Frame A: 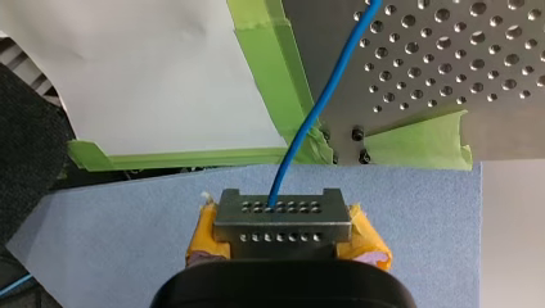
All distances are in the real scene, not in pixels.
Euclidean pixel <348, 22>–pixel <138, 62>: 19.2 cm
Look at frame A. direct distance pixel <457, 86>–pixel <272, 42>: 13.9 cm
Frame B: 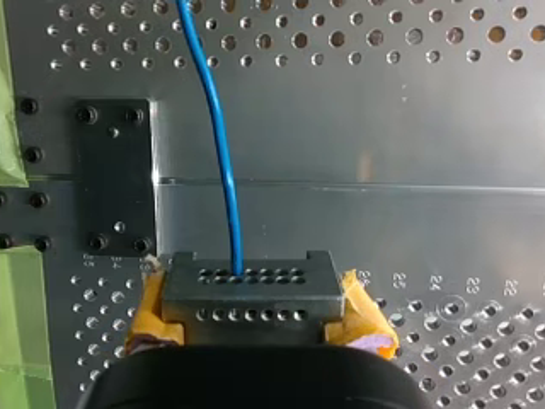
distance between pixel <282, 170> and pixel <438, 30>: 11.0 cm
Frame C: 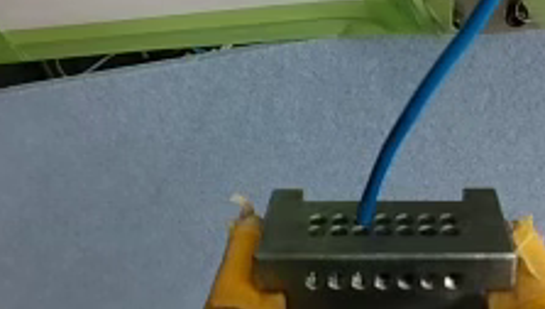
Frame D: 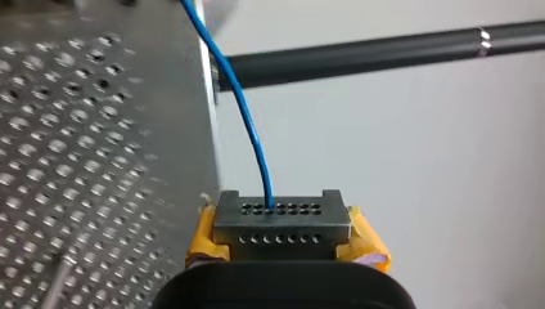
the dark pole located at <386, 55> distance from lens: 34.2 cm
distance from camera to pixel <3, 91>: 26.2 cm
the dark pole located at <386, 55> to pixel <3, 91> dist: 29.7 cm
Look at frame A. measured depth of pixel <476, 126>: 30.7 cm
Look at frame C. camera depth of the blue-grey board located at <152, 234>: 53.5 cm
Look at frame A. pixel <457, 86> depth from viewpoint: 28.4 cm
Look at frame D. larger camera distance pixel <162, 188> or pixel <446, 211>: pixel <446, 211>
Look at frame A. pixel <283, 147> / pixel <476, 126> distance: 17.3 cm
